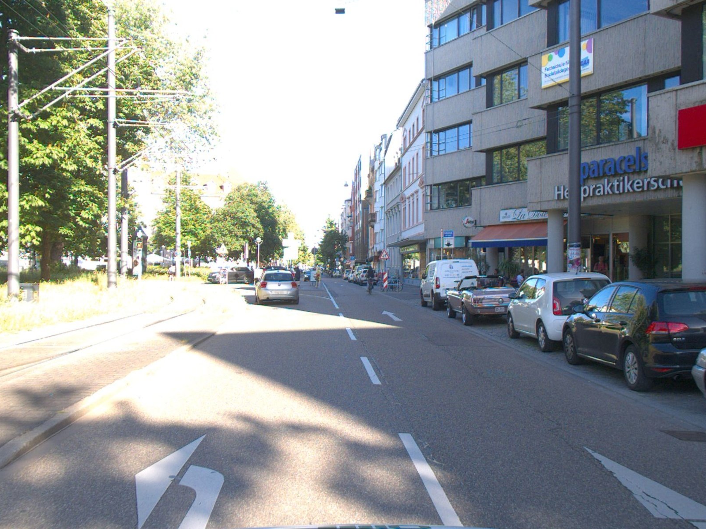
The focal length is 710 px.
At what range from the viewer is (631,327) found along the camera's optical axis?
10.1m

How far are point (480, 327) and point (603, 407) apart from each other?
35.2ft

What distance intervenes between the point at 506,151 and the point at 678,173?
21917 mm

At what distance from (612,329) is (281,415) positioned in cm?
557

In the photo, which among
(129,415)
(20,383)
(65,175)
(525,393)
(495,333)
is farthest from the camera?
(65,175)

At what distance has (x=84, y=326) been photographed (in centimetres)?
1739

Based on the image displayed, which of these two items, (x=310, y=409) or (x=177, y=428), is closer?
(x=177, y=428)

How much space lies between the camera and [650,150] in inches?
706

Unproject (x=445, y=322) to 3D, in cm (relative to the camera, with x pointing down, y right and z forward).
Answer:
(161, 268, 2073)

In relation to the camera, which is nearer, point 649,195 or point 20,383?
point 20,383

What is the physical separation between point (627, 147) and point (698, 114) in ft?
25.6

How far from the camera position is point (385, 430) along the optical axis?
685 centimetres

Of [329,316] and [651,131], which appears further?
[329,316]

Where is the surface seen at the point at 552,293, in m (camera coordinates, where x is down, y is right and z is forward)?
(0.55, 3.92, 14.12)

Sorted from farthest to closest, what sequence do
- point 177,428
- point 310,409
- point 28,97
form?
point 28,97 > point 310,409 > point 177,428

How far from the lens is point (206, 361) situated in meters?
11.5

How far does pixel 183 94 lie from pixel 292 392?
11.9 metres

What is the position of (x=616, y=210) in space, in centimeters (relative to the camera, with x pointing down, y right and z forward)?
(-208, 1072, 2925)

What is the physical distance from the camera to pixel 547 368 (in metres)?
11.7

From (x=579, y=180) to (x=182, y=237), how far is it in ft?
195

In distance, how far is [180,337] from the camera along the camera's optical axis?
587 inches

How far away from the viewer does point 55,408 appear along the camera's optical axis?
7.20 metres

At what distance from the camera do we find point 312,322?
19962 mm
